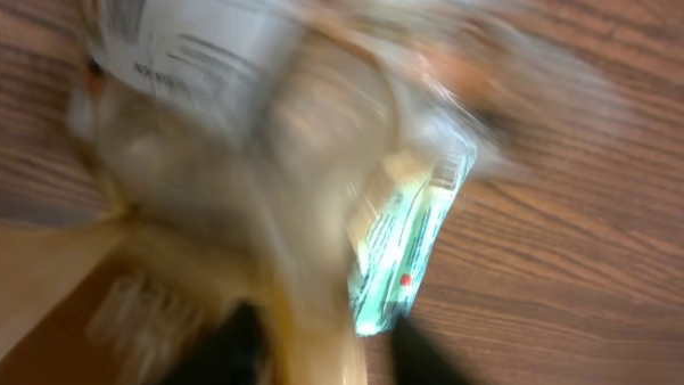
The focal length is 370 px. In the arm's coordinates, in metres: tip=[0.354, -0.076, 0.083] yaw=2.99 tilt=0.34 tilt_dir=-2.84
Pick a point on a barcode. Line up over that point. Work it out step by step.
Barcode: pixel (126, 22)
Where the gripper would land: (264, 208)
Gap right in the image ~ -0.048 m
Gap up in the image ~ 0.079 m
Image right, in the arm's axes = (cos(yaw), sin(yaw)) = (cos(2.99), sin(2.99)) = (-0.989, 0.151)
Image up, in the arm's axes = (-sin(yaw), cos(yaw)) = (-0.151, -0.989)
Move = gap right * image right + gap up * image up = -0.048 * (-0.989, 0.151) + 0.079 * (-0.151, -0.989) = (0.036, -0.085) m
Target = tip + move = (0.354, -0.076) + (0.036, -0.085) = (0.390, -0.161) m
Length of the move = sqrt(0.036**2 + (-0.085)**2) = 0.092 m
Lined up already (within 0.02 m)? 0.092 >= 0.02, so no
